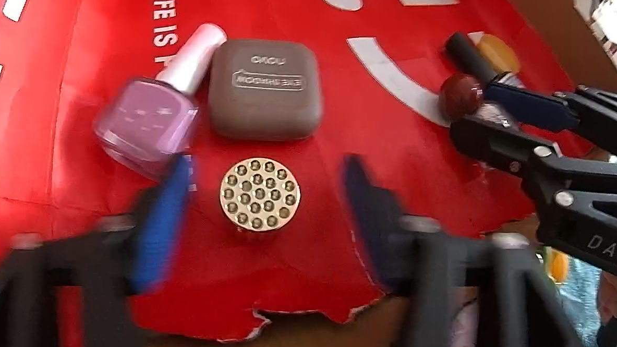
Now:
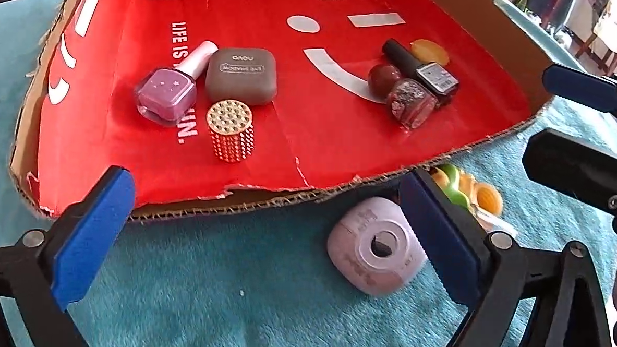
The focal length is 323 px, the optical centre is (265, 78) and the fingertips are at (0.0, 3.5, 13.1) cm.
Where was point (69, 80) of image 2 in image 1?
out of view
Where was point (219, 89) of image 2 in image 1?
[233, 118]
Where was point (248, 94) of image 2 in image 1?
[280, 126]
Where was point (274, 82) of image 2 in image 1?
[319, 106]
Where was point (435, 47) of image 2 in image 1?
[501, 46]
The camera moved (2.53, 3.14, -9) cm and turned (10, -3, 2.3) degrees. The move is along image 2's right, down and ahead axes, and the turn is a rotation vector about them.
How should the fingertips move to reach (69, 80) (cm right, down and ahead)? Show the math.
Match in image 1: out of view, so can't triangulate
Estimated depth ≈ 18.8 cm
Right of the camera ≈ -13.1 cm
Down from the camera ≈ 0.1 cm
From the fingertips = (right, down, depth) - fingertips = (-13.1, 0.1, 18.8) - (0.0, 3.5, 13.1) = (-13.1, -3.4, 5.7) cm
Between the fingers? no
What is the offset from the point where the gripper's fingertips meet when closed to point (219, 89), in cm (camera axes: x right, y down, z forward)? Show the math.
Match in image 1: (233, 118)
Lens distortion: small
Without the rotation = (233, 118) rotated by (-10, 3, -2.3) degrees = (252, 178)
Disparity in y = 178 - 89 = 89 px
Pixels from centre = 178 - 78 = 100 px
Depth = (focal length * move down - pixels from centre * move ahead) / disparity = (323 * 3.14 - 100 * (-9)) / 89 = (1014.22 - (-900)) / 89 = 1914.22 / 89 = 21.5 cm
Right of the camera = (x - centre x) * depth / focal length = (219 - 265) * 21.5 / 323 = -3.1 cm
Down from the camera = (y - centre y) * depth / focal length = (89 - 78) * 21.5 / 323 = 0.7 cm
From the fingertips = (right, down, depth) - fingertips = (-3.1, 0.7, 21.5) - (0.0, 3.5, 13.1) = (-3.1, -2.8, 8.4) cm
Between the fingers? no
